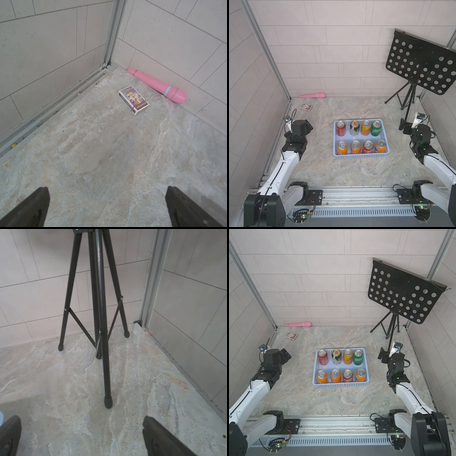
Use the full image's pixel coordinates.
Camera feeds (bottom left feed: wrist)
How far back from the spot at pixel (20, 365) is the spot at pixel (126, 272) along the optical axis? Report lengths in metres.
The front-to-back separation from the spot at pixel (20, 365) back to the spot at pixel (126, 272) is 0.096 metres.
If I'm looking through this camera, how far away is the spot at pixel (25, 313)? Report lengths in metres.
Along the camera's viewing axis, the spot at pixel (25, 313) is 0.394 metres out.
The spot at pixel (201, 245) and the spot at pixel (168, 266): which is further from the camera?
Looking at the spot at pixel (201, 245) and the spot at pixel (168, 266), the one further back is the spot at pixel (168, 266).
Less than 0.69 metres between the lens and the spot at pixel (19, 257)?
Yes
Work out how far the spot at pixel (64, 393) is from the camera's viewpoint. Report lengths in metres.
The spot at pixel (64, 393) appears at a camera distance of 0.300 metres.
